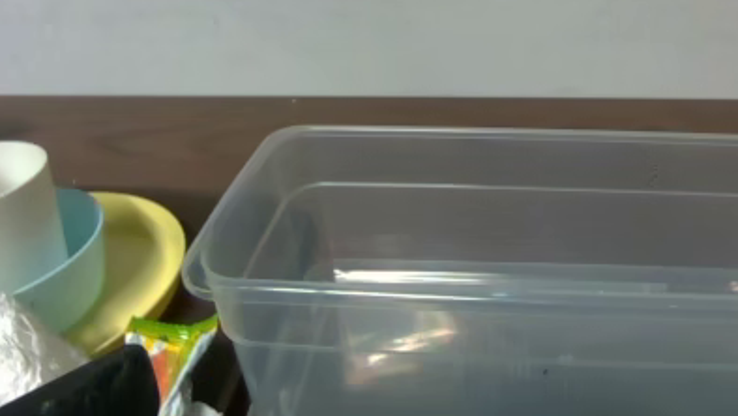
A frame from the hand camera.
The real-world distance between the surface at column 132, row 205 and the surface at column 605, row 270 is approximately 32.3 cm.
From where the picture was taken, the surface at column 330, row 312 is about 22.6 cm away.
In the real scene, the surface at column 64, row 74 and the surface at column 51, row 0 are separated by 7.7 cm, point to point.
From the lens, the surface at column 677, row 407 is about 23.2 cm away.
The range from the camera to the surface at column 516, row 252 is 35.2 cm.
